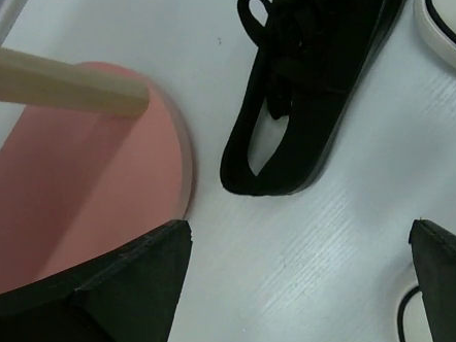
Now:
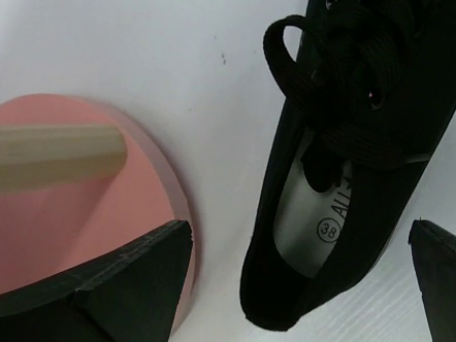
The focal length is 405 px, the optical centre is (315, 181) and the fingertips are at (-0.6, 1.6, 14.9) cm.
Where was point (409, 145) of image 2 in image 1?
[331, 81]
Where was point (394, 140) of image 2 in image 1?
[319, 75]
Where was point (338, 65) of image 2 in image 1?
[279, 22]
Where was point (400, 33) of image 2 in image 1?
[318, 8]
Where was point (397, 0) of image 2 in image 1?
out of view
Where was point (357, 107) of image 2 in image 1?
[291, 48]
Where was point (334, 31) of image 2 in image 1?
[281, 6]
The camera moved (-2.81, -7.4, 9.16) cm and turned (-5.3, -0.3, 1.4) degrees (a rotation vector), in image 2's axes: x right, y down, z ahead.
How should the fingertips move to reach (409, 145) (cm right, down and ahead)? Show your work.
Same point in image 1: (331, 81)
Lens distortion: small
Corrected for the turn = (331, 81) rotated by (5.3, 0.3, -1.4) degrees = (331, 40)
Parallax in y = 40 - 145 = -105 px
Pixels from centre = 40 - 181 = -141 px
Depth = (focal length × move down - pixels from centre × move ahead) / parallax = (405 × (-7.4) - (-141) × 9.16) / (-105) = (-2997 - (-1291.56)) / (-105) = -1705.44 / (-105) = 16.2 cm
Right of the camera = (x - centre x) × depth / focal length = (409 - 315) × 16.2 / 405 = 3.8 cm
Down from the camera = (y - centre y) × depth / focal length = (145 - 181) × 16.2 / 405 = -1.4 cm
From the fingertips = (right, down, depth) - fingertips = (3.8, -1.4, 16.2) - (-0.6, 1.6, 14.9) = (4.4, -3.0, 1.3) cm
Would the fingertips close on that exact spot? no
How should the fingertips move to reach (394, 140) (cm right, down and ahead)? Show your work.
Same point in image 1: (319, 75)
Lens distortion: small
Corrected for the turn = (319, 75) rotated by (5.3, 0.3, -1.4) degrees = (318, 34)
Parallax in y = 34 - 140 = -106 px
Pixels from centre = 34 - 181 = -147 px
Depth = (focal length × move down - pixels from centre × move ahead) / parallax = (405 × (-7.4) - (-147) × 9.16) / (-106) = (-2997 - (-1346.52)) / (-106) = -1650.48 / (-106) = 15.6 cm
Right of the camera = (x - centre x) × depth / focal length = (394 - 315) × 15.6 / 405 = 3.0 cm
Down from the camera = (y - centre y) × depth / focal length = (140 - 181) × 15.6 / 405 = -1.6 cm
From the fingertips = (right, down, depth) - fingertips = (3.0, -1.6, 15.6) - (-0.6, 1.6, 14.9) = (3.6, -3.2, 0.7) cm
Would the fingertips close on that exact spot? no
